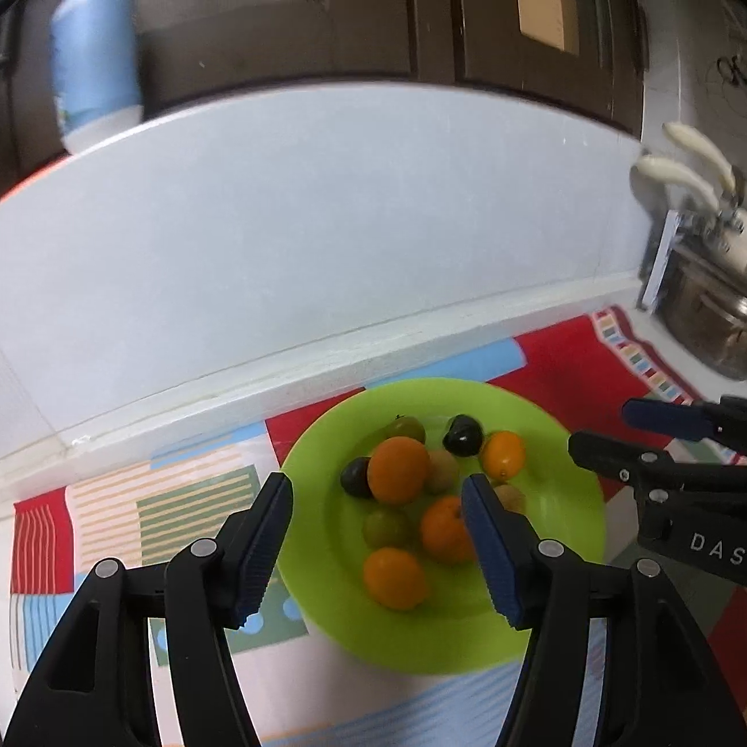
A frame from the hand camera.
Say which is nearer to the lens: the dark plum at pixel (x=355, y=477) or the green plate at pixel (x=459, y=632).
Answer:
The green plate.
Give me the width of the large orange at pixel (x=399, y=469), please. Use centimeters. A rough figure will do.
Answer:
4 centimeters.
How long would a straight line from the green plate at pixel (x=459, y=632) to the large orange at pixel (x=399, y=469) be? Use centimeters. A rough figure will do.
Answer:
10 centimeters.
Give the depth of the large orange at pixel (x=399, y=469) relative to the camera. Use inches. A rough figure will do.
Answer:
8 inches.
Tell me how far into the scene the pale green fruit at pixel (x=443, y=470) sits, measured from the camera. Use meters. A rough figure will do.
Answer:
0.21 meters.
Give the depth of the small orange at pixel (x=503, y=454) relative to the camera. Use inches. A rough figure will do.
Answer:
8 inches.
